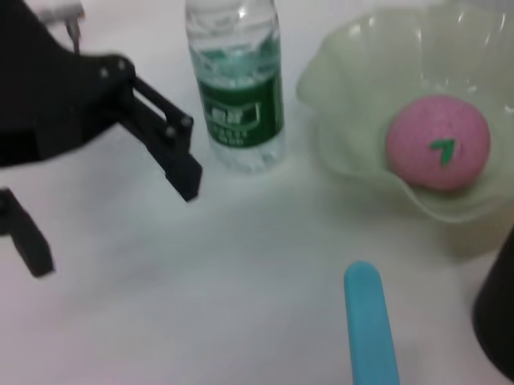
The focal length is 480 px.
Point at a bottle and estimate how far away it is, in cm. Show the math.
Location: (242, 88)
Edges: (198, 88), (281, 84)
Size in pixels = sqrt((281 - 198)^2 + (88 - 84)^2) = 83 px
Actual size ≈ 5.6 cm
Depth = focal length * actual size / size in pixels = 480 * 5.6 / 83 = 32.4 cm
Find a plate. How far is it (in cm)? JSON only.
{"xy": [352, 104], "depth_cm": 39.1}
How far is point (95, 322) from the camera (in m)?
0.306
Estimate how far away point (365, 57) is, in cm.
39.9
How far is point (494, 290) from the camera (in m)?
0.252
